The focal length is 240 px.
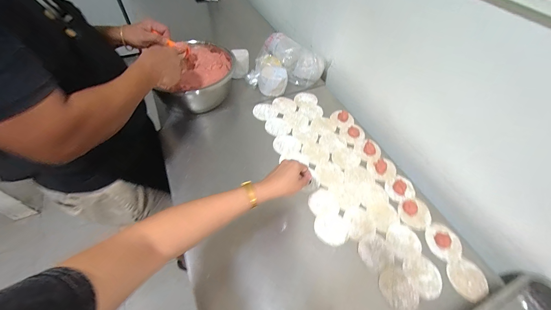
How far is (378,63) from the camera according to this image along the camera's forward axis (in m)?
0.81

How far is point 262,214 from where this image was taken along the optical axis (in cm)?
56.9

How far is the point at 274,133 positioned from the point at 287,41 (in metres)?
0.42

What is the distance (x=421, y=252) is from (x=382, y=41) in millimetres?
646

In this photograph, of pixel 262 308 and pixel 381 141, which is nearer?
pixel 262 308

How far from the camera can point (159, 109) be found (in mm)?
792

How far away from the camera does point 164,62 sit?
1.812 ft

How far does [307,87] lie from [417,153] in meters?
0.42

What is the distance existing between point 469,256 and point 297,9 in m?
1.15

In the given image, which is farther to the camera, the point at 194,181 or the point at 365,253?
the point at 194,181

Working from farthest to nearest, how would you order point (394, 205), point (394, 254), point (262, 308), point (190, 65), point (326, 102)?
point (326, 102), point (190, 65), point (394, 205), point (394, 254), point (262, 308)

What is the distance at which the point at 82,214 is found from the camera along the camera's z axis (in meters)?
0.65

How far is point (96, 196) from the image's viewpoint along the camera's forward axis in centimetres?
62.6

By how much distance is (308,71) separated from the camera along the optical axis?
2.800 feet

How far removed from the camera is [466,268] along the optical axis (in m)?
0.52

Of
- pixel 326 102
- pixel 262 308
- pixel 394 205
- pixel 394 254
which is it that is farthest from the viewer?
pixel 326 102

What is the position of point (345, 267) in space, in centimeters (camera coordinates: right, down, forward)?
(15.2, 24.4, 52.1)

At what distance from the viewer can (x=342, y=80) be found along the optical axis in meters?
0.90

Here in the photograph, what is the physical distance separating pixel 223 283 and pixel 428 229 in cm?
48.9

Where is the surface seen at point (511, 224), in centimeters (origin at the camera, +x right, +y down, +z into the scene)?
(52.7, 15.5, 53.6)

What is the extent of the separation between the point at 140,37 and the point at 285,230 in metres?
0.67

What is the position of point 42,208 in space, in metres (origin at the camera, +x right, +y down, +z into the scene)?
(-1.286, 0.296, 1.324)

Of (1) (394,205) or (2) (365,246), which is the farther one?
(1) (394,205)
